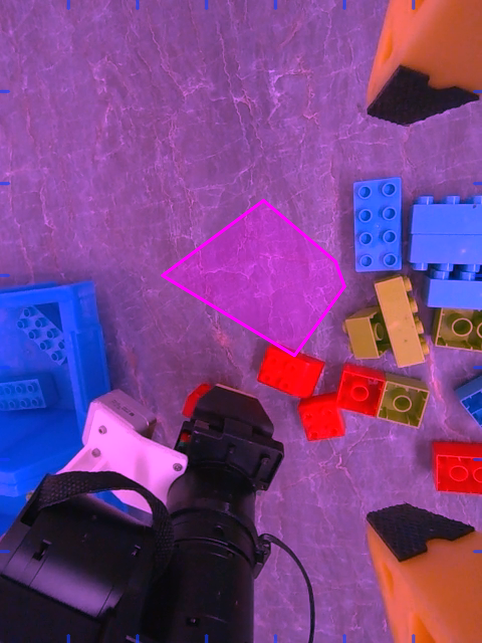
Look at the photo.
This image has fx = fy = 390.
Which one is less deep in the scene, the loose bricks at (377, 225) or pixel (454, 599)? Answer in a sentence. Of pixel (454, 599) and the loose bricks at (377, 225), the one nearer the lens is pixel (454, 599).
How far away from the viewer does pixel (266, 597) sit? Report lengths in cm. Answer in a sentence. In camera coordinates, pixel (266, 597) has a depth of 40.0 cm.
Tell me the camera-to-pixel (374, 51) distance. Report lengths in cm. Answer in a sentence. In this image, the depth of pixel (374, 51) is roughly 27.2 cm.
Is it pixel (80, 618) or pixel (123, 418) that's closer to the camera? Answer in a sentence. When pixel (80, 618) and pixel (123, 418) are compared by distance to the camera, the closer is pixel (80, 618).
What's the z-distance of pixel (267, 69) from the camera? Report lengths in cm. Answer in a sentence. Pixel (267, 69) is at a depth of 29.5 cm.
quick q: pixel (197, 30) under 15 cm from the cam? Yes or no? No
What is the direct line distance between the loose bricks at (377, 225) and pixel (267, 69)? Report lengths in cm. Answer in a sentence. From the loose bricks at (377, 225) to pixel (267, 69) it is 14.6 cm.
